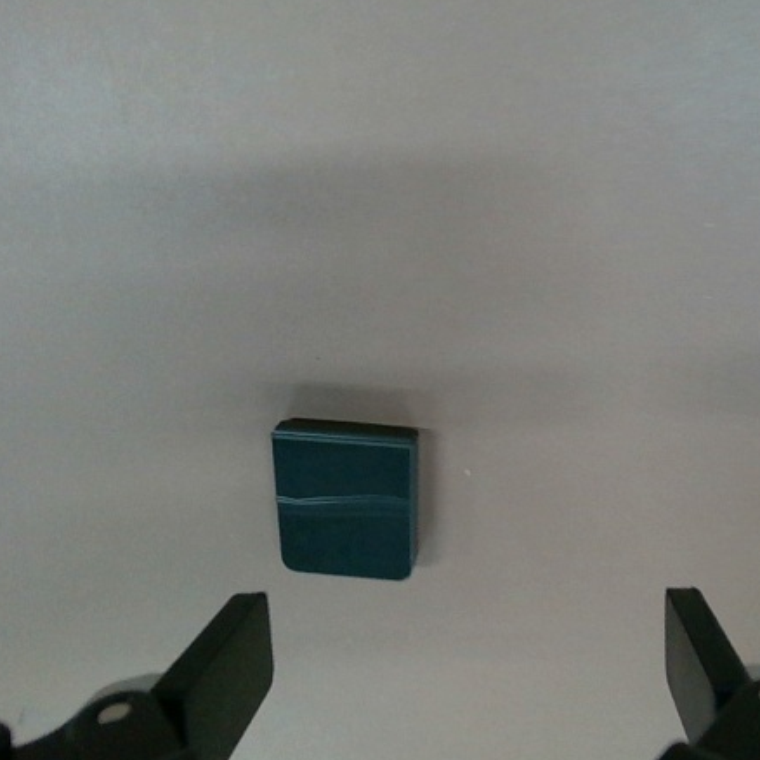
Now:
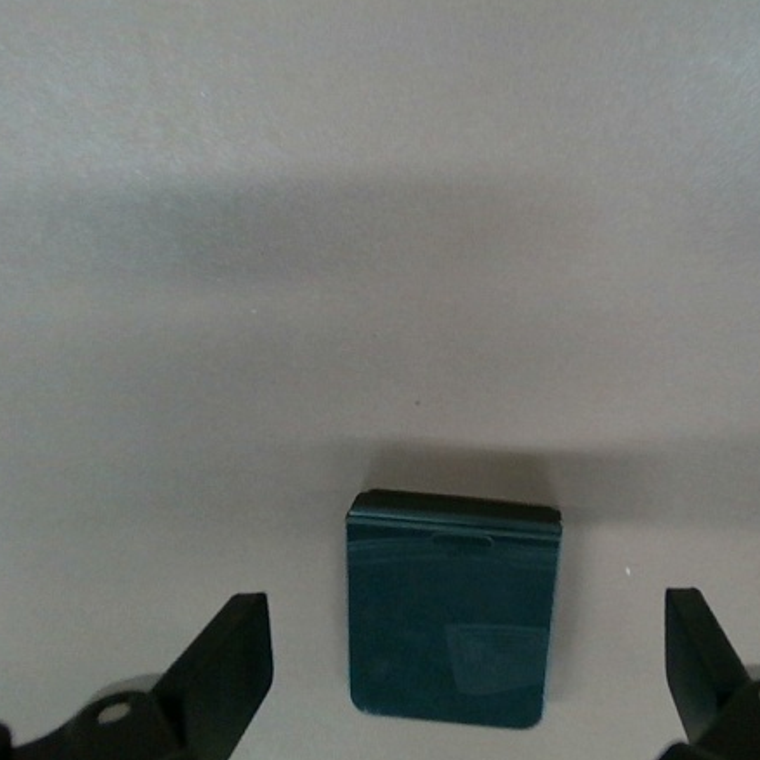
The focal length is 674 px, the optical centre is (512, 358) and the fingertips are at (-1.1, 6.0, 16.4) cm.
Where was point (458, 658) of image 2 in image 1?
[352, 530]
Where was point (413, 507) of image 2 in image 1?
[326, 428]
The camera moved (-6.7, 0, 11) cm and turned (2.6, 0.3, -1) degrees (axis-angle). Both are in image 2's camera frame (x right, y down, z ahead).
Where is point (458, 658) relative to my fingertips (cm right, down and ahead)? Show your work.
In image 1: (352, 530)
Lens distortion: small
Without the rotation = (352, 530) rotated by (-2.6, -0.3, 1) degrees = (343, 560)
Shift in x = 343 - 458 = -115 px
Pixels from centre = 343 - 512 = -169 px
Depth = (focal length × move right - pixels from centre × move ahead) / shift = (674 × (-6.7) - (-169) × 11) / (-115) = (-4515.8 - (-1859)) / (-115) = -2656.8 / (-115) = 23.1 cm
Right of the camera = (x - centre x) × depth / focal length = (458 - 512) × 23.1 / 674 = -1.9 cm
Down from the camera = (y - centre y) × depth / focal length = (658 - 358) × 23.1 / 674 = 10.3 cm
From the fingertips = (right, down, depth) - fingertips = (-1.9, 10.3, 23.1) - (-1.1, 6.0, 16.4) = (-0.8, 4.3, 6.7) cm
Would the fingertips close on that exact spot? no
